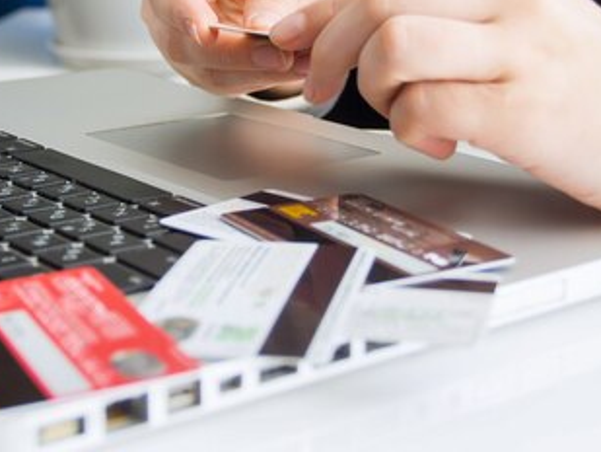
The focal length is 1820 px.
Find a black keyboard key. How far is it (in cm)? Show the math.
Pixel: (92, 176)
Opposite edges: (20, 152), (170, 195)
Size in the image = √((170 - 20)² + (195 - 152)²) = 156 px
True size ≈ 6.2 cm
Distance = focal length × true size / size in the image = 1820 × 6.2 / 156 = 72.3 cm
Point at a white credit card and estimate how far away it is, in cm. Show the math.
Pixel: (257, 299)
Opposite edges: (139, 308), (362, 285)
Size in the image = √((362 - 139)² + (308 - 285)²) = 224 px
True size ≈ 7.1 cm
Distance = focal length × true size / size in the image = 1820 × 7.1 / 224 = 57.7 cm
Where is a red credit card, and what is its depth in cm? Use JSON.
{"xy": [41, 338], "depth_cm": 54.3}
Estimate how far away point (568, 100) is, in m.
0.663
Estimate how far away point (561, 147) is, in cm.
66.5
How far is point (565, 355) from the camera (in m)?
0.606
